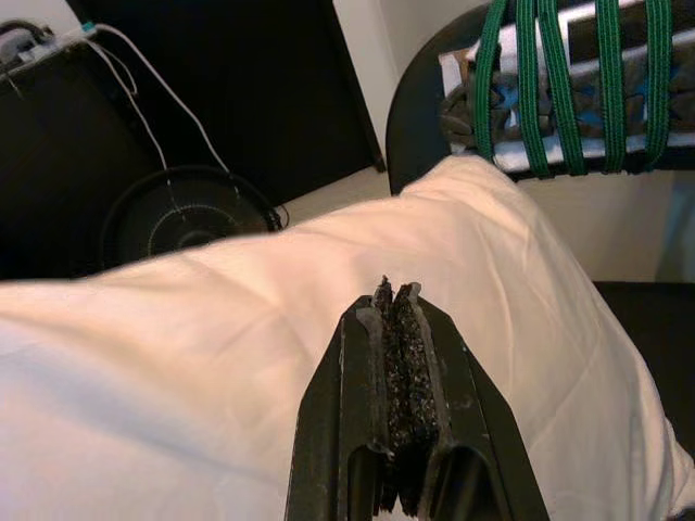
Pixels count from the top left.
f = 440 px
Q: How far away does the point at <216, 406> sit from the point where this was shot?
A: 13.5 centimeters
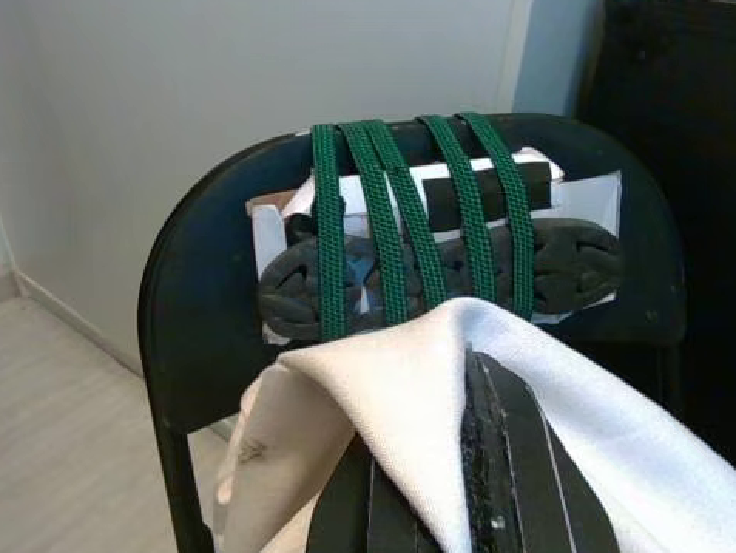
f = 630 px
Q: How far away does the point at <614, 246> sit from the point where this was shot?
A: 45.8 centimeters
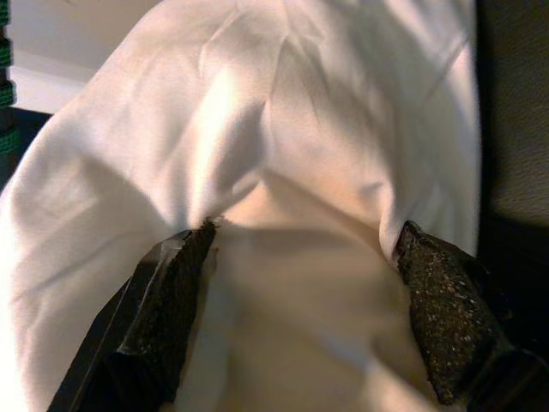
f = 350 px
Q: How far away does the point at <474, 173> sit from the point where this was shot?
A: 12.0 centimeters
